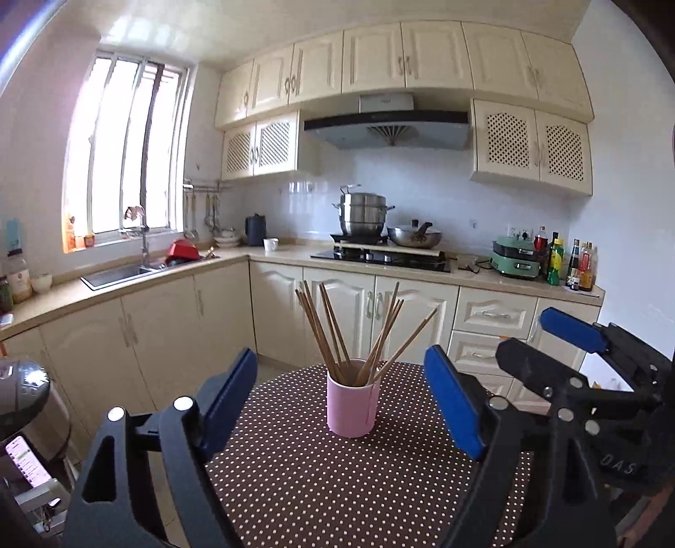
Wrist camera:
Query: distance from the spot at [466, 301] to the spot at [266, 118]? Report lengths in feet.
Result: 5.7 ft
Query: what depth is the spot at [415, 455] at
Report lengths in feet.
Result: 1.1 ft
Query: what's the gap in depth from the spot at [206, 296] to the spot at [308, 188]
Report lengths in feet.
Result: 2.1 ft
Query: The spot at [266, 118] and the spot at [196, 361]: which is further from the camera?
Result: the spot at [266, 118]
